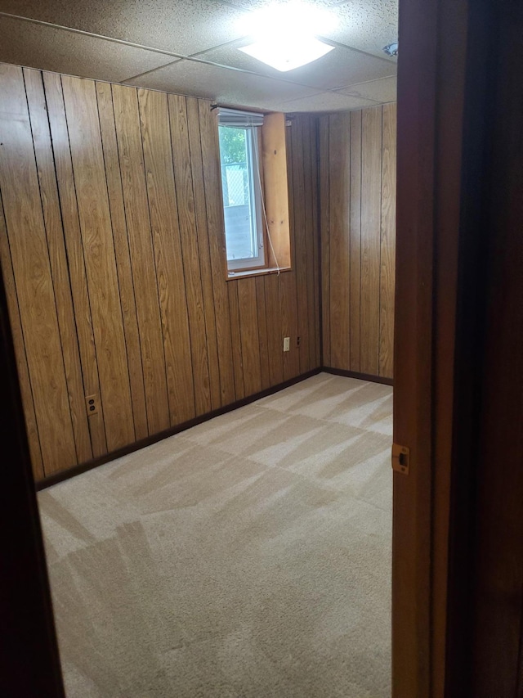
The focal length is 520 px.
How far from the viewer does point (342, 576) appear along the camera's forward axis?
2076 mm

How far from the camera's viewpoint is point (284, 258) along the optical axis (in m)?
4.25

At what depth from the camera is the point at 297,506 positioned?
260 centimetres

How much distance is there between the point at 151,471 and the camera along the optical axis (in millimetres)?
3000

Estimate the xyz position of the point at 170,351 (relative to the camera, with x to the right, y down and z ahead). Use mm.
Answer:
(-595, 16, 3406)

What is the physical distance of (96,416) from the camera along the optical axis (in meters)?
3.06

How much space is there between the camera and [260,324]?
4051 millimetres

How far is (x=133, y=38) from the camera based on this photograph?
219 cm

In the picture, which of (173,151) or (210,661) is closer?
(210,661)

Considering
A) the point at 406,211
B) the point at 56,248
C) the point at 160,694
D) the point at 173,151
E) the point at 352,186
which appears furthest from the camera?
the point at 352,186

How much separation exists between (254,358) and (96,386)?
137 cm

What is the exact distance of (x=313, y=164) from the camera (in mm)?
4332

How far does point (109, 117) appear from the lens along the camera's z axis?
2896mm

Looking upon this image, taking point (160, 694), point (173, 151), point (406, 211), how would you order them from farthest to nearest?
point (173, 151)
point (160, 694)
point (406, 211)

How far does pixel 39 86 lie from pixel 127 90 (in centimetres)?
53

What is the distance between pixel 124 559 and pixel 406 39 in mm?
2130

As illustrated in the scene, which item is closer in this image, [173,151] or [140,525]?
[140,525]

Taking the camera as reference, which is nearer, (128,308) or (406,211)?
(406,211)

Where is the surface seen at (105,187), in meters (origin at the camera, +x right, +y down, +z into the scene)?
(-0.88, -0.90, 2.93)

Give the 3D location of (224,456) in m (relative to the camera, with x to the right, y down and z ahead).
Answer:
(-0.23, 0.65, 3.17)

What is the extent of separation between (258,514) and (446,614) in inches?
61.3

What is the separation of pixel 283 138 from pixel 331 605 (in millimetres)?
3346

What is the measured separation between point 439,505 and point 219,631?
1.16 m
